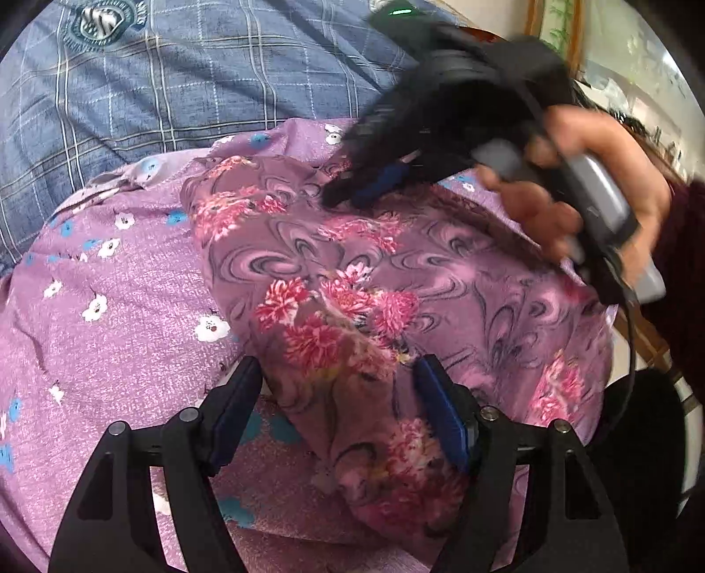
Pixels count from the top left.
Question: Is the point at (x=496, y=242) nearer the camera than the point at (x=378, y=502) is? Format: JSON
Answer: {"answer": false}

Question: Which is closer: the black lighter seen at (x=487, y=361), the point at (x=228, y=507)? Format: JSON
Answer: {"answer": null}

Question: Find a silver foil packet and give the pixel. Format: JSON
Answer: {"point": null}

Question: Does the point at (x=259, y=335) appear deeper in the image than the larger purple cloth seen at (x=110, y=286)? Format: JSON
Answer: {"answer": false}

